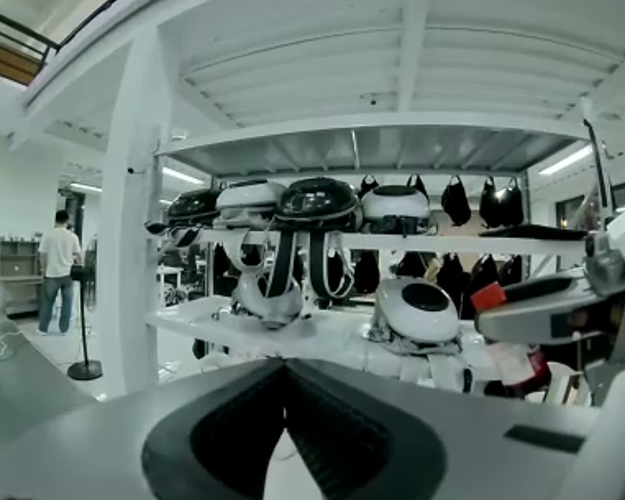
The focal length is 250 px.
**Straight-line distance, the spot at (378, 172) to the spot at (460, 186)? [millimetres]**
468 millimetres

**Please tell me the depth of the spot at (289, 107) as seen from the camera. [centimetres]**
240.0 centimetres

